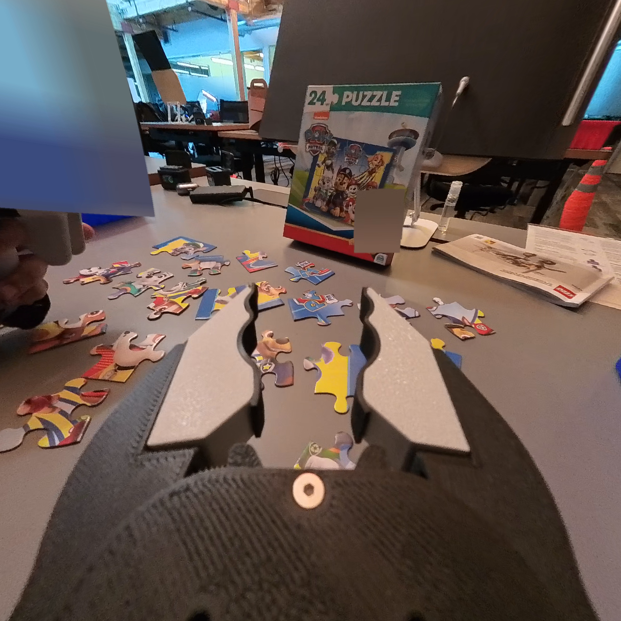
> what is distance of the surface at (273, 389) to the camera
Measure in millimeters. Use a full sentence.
Looking through the camera, the surface at (273, 389) is about 214 mm away.
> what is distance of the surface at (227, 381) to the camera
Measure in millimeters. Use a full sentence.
Looking through the camera, the surface at (227, 381) is about 77 mm away.
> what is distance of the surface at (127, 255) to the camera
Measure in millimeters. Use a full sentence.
Looking through the camera, the surface at (127, 255) is about 404 mm away.
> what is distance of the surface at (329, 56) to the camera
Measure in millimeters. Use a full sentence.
Looking through the camera, the surface at (329, 56) is about 412 mm away.
